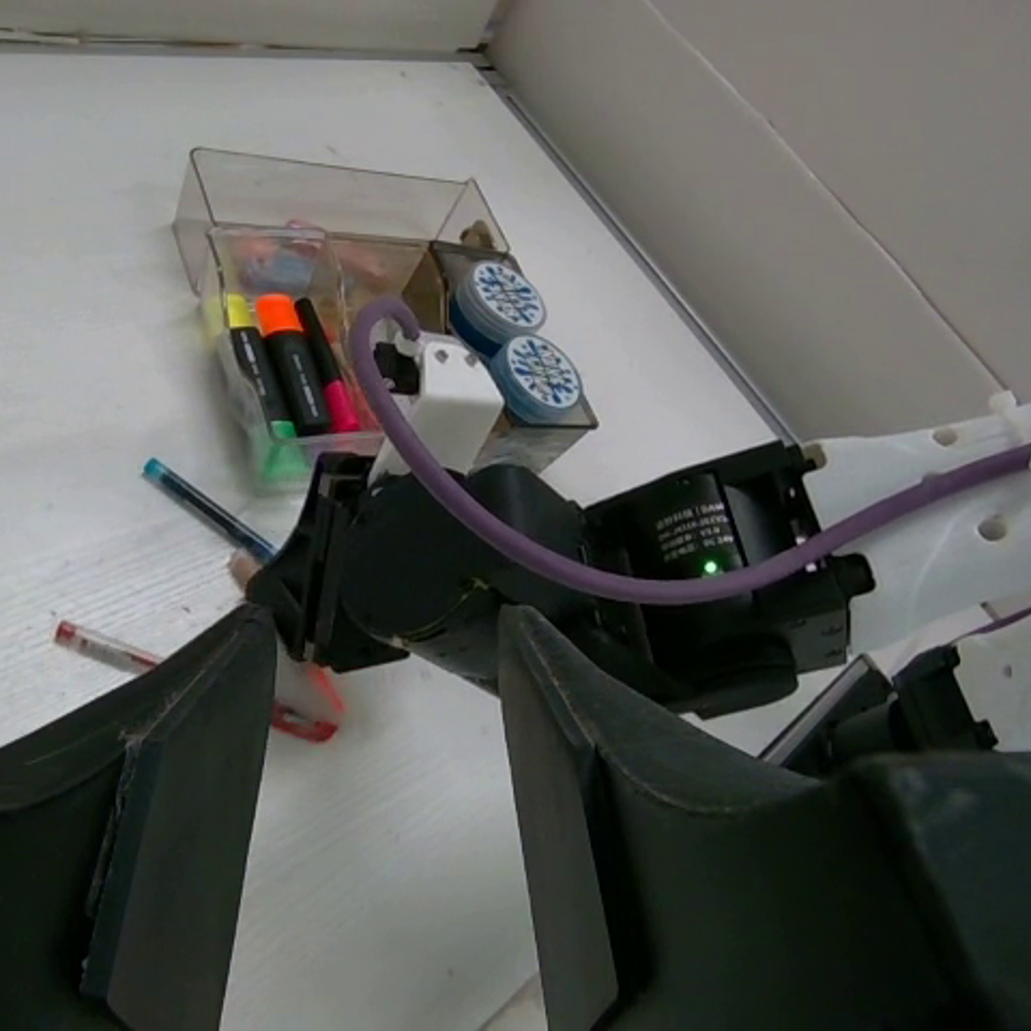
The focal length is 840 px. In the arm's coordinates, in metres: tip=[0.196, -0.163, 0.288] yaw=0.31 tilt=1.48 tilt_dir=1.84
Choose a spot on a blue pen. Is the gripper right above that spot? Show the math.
Blue pen: at (155, 471)
Going straight down, the gripper lands at: (140, 894)
Offset right in the image ≈ -0.030 m
Offset up in the image ≈ 0.218 m
Image right, in the arm's axes = (cos(yaw), sin(yaw)) = (cos(0.31), sin(0.31)) = (0.952, 0.305)
Image up, in the arm's axes = (-sin(yaw), cos(yaw)) = (-0.305, 0.952)
Move = offset right * image right + offset up * image up = -0.030 * (0.952, 0.305) + 0.218 * (-0.305, 0.952) = (-0.095, 0.198) m
New position = tip + move = (0.196, -0.163) + (-0.095, 0.198) = (0.101, 0.035) m
Distance to move = sqrt((-0.095)^2 + 0.198^2) = 0.220 m
Lined up (within 0.02 m)? 0.220 >= 0.02, so no
